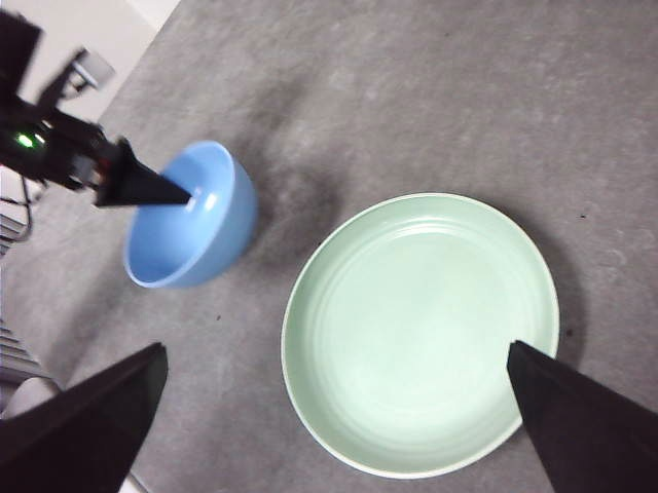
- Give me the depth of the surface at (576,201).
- Roughly 32.4 cm.
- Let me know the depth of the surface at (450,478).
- Depth: 29.0 cm.
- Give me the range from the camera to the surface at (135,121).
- 70.9 cm.
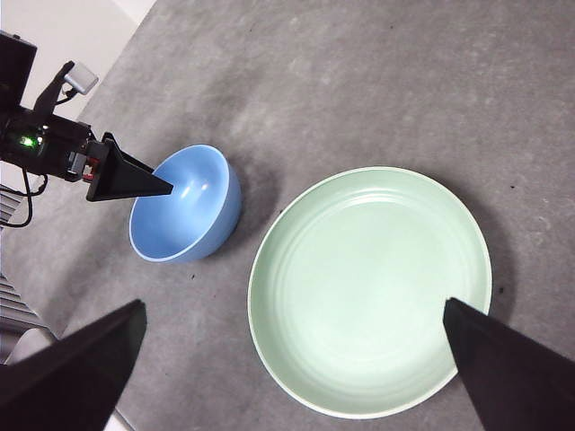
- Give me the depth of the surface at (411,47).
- Roughly 42.5 cm.
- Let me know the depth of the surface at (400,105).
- Depth: 40.1 cm.
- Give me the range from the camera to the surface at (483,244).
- 28.1 cm.
